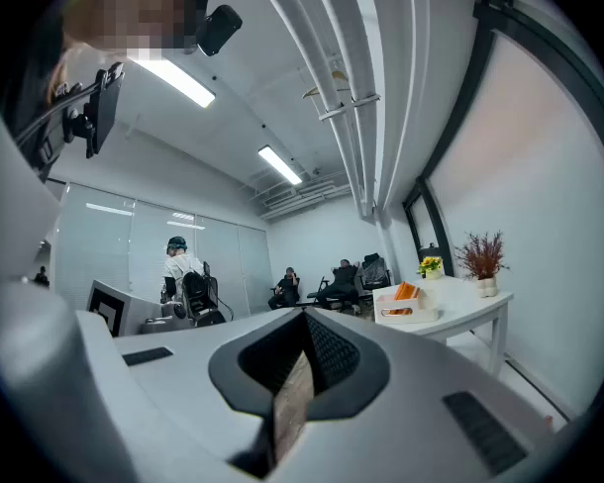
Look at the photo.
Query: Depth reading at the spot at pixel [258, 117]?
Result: 6.0 ft
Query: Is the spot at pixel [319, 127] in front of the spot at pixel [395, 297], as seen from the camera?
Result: nope
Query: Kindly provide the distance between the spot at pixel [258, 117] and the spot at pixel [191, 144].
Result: 4.8 ft
